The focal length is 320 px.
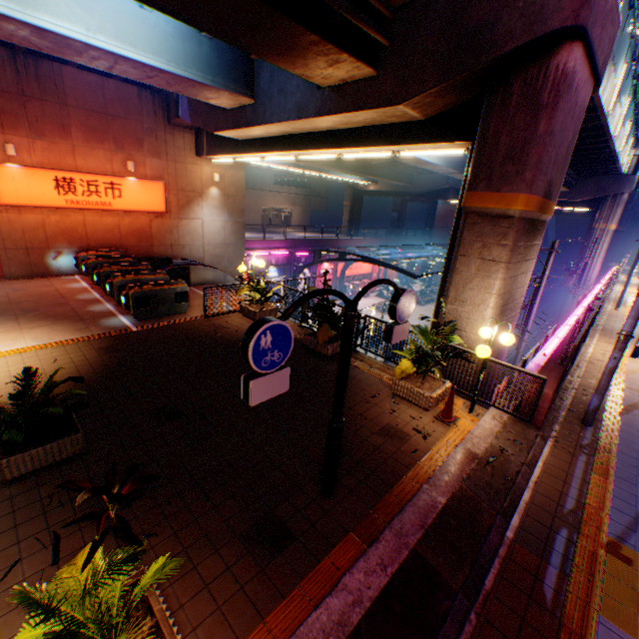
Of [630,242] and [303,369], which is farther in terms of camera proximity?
[630,242]

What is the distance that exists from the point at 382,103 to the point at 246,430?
28.4ft

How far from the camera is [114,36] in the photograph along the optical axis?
8.52m

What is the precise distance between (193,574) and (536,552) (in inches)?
188

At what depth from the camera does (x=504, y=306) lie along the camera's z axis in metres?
8.45

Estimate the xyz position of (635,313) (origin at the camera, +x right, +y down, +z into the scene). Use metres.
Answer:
(6.75, -0.14, 6.82)

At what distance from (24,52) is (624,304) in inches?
1392

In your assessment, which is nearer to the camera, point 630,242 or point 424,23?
point 424,23

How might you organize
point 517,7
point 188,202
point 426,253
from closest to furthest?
point 517,7 < point 188,202 < point 426,253

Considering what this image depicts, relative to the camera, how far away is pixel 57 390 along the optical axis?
6965mm

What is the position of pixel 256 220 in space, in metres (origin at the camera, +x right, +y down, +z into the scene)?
(-10.08, -15.80, 50.81)

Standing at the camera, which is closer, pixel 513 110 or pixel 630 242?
pixel 513 110

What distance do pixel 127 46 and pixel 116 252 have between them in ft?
32.6

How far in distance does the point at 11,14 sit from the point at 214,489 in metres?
11.1

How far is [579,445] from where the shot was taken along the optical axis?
707 centimetres

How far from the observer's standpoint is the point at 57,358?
323 inches

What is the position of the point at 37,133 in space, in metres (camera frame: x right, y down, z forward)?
(-11.81, -7.80, 13.38)

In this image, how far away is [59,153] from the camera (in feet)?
46.0

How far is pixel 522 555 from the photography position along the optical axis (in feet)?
15.1

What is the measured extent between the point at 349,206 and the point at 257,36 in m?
44.0

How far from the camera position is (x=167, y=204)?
17.6m

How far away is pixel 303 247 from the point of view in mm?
31750

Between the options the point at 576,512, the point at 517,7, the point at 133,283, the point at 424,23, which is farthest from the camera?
the point at 133,283
